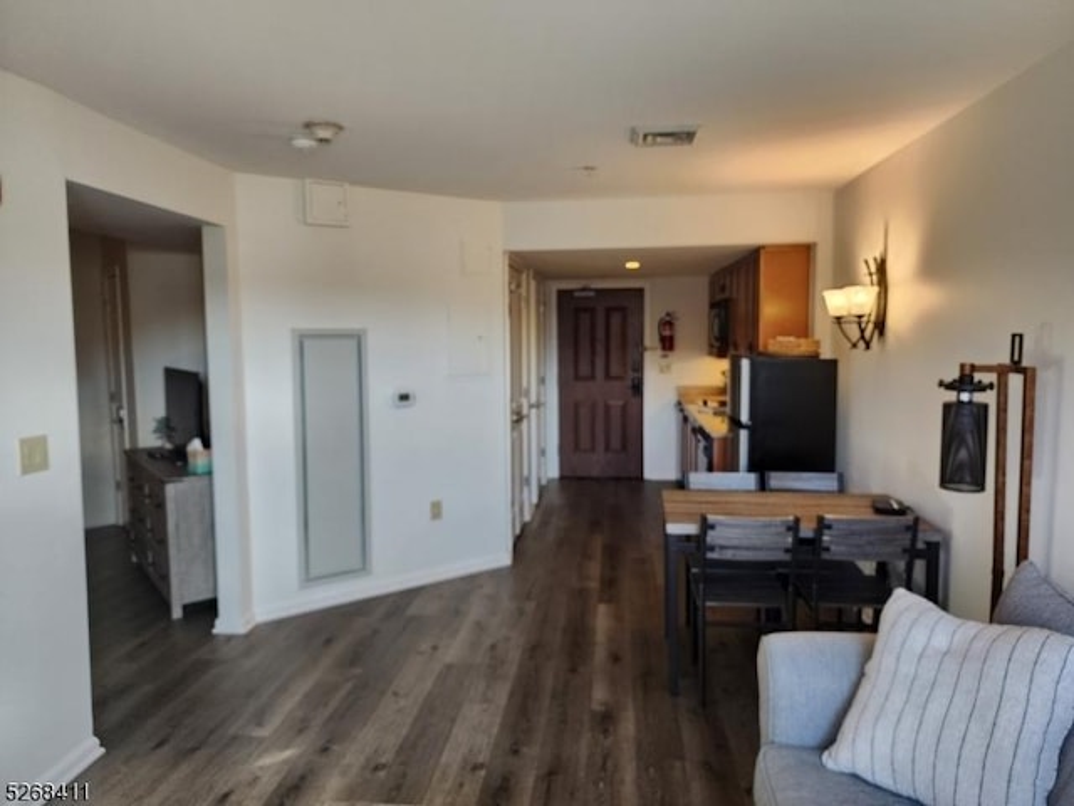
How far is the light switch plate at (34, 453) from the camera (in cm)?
237.5
